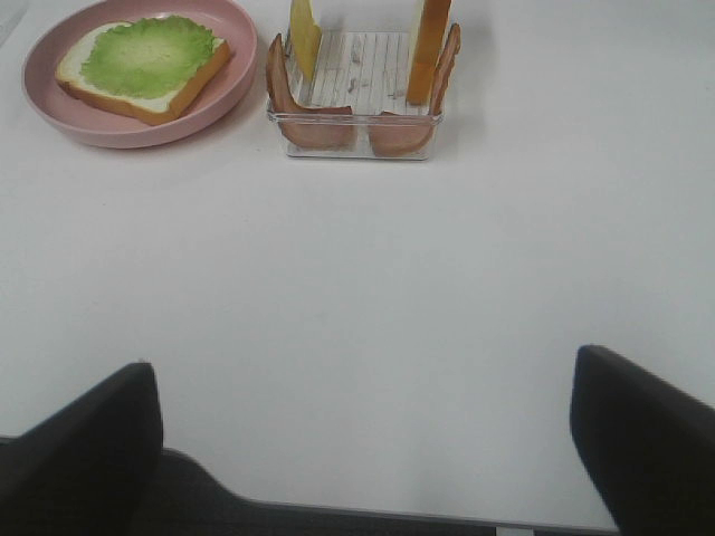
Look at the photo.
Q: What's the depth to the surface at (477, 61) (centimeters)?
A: Roughly 50.3 cm
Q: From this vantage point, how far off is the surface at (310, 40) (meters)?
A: Roughly 0.500 m
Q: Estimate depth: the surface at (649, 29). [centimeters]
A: Roughly 51.3 cm
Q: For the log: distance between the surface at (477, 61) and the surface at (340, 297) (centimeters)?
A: Roughly 26.6 cm
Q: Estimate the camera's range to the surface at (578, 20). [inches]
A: Roughly 20.7 in
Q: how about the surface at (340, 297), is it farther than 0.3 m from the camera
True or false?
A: True
